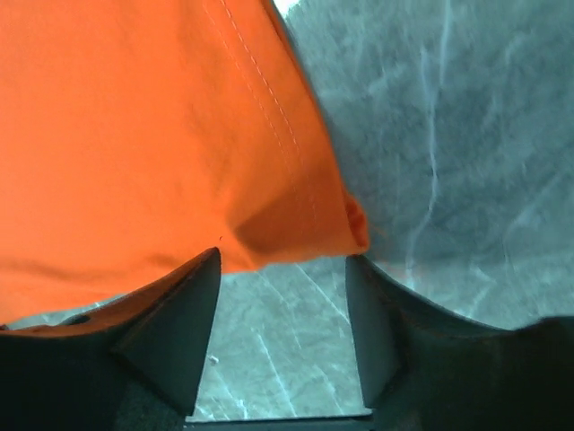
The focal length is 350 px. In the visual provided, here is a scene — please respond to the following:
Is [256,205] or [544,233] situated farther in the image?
[256,205]

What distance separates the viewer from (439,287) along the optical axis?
0.483 ft

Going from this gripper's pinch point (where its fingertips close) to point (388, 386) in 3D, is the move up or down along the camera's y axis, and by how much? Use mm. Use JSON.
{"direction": "down", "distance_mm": 20}

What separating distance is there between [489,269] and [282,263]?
8.6 cm

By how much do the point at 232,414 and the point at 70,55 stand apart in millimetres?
274

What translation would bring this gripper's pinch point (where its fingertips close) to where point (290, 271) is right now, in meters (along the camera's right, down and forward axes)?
(0.003, 0.009, 0.020)

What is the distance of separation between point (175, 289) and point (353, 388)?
0.514 ft

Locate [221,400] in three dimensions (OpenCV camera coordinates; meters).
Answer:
(-0.057, 0.148, 0.277)

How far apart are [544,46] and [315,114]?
0.215 feet

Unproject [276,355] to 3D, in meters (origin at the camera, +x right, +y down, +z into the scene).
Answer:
(-0.011, 0.086, 0.215)

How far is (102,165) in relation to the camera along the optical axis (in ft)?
0.544

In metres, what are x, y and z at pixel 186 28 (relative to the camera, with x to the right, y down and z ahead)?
(-0.036, -0.061, 0.116)

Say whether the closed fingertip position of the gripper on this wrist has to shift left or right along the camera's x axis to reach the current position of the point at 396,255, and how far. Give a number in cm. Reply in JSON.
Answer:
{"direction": "right", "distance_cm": 4.7}

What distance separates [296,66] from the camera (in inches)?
4.45

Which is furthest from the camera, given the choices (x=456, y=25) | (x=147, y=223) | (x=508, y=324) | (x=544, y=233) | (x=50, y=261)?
(x=50, y=261)

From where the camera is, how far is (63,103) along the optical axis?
5.96 inches

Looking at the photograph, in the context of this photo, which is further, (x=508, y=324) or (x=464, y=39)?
(x=508, y=324)

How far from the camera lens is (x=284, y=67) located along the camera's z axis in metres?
0.114

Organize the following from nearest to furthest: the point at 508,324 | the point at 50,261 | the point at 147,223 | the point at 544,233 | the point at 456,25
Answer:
the point at 456,25 → the point at 544,233 → the point at 508,324 → the point at 147,223 → the point at 50,261

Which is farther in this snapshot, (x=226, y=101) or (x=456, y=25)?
(x=226, y=101)

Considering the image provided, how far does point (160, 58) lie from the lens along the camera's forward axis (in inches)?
4.91

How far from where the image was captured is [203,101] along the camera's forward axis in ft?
0.423

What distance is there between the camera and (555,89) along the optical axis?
9.6 centimetres

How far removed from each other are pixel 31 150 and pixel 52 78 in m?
0.050

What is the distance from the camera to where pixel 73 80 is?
0.467ft

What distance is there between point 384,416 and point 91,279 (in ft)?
0.698

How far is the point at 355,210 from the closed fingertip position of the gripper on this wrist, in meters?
0.037
